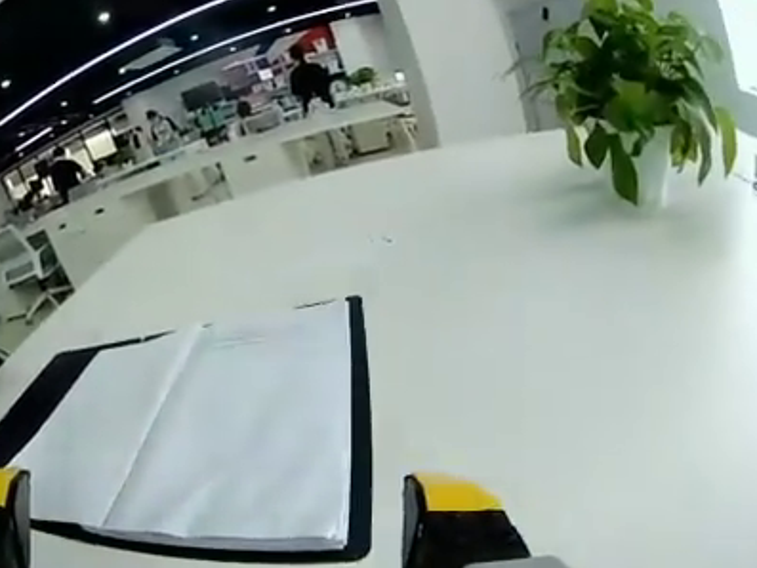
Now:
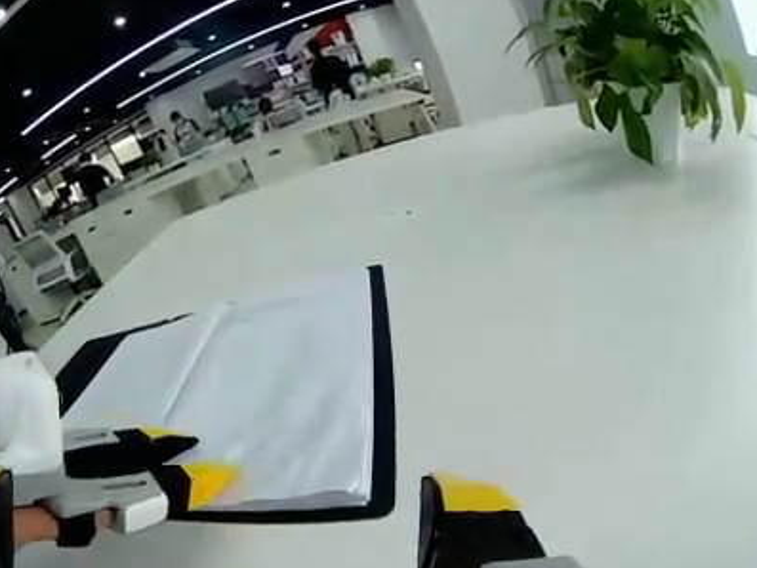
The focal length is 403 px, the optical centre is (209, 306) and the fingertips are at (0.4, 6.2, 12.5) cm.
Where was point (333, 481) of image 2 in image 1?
[311, 524]
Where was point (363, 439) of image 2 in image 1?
[340, 482]
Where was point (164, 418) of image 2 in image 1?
[140, 446]
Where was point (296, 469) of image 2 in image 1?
[274, 509]
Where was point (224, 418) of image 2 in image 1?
[201, 450]
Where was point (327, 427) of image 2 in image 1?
[304, 467]
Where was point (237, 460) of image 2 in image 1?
[215, 495]
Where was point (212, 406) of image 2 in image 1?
[189, 437]
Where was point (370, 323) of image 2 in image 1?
[349, 357]
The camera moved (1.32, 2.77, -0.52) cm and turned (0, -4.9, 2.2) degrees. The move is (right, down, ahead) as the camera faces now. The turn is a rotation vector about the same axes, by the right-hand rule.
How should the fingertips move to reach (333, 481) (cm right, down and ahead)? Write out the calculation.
In image 1: (311, 524)
Lens distortion: too large to triangulate
Depth ≈ 21.7 cm
Right of the camera ≈ 7.4 cm
Down from the camera ≈ 10.5 cm
From the fingertips = (right, down, depth) − fingertips = (7.4, 10.5, 21.7) − (0.4, 6.2, 12.5) = (7.0, 4.3, 9.2) cm
Would the fingertips close on that exact spot? no
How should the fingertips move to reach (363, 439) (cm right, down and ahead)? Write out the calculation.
In image 1: (340, 482)
Lens distortion: too large to triangulate
Depth ≈ 23.5 cm
Right of the camera ≈ 9.8 cm
Down from the camera ≈ 8.5 cm
From the fingertips = (right, down, depth) − fingertips = (9.8, 8.5, 23.5) − (0.4, 6.2, 12.5) = (9.4, 2.3, 11.0) cm
Would the fingertips close on that exact spot? no
